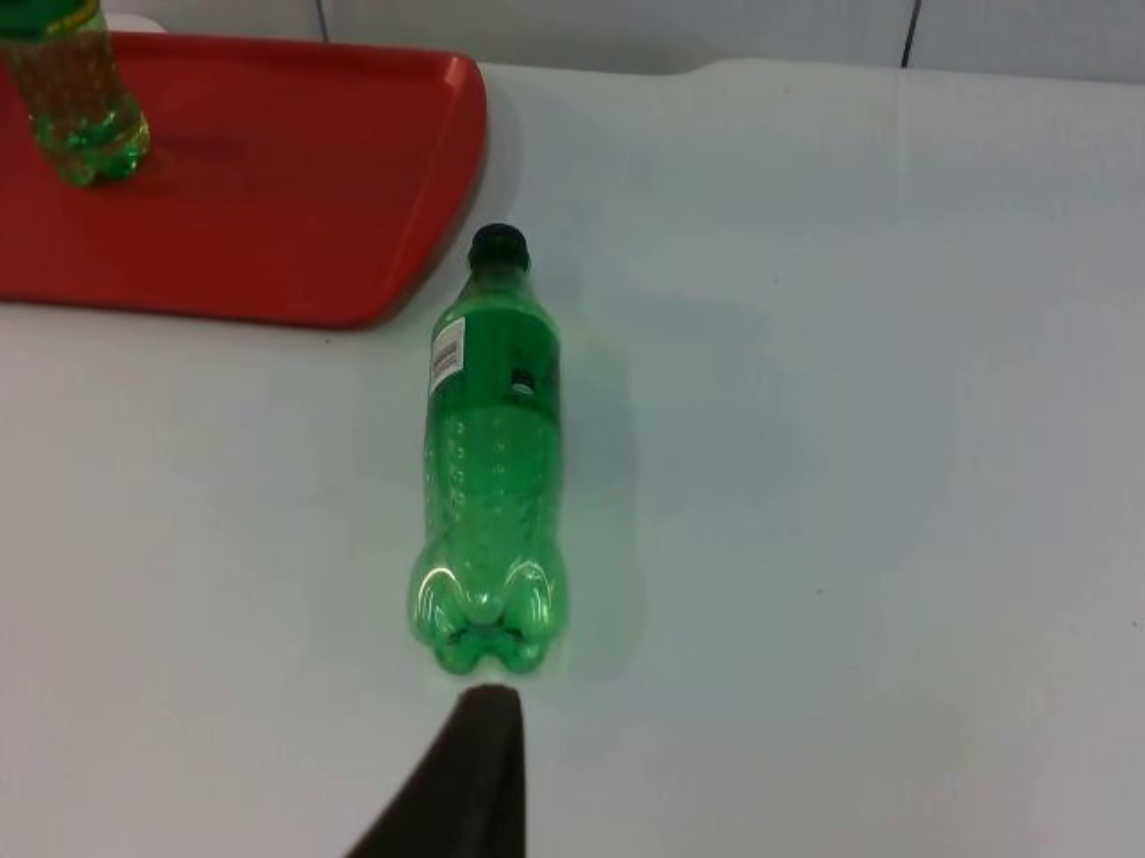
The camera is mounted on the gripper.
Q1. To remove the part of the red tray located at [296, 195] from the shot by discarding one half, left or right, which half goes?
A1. left

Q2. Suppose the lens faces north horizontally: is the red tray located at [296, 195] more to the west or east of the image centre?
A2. west

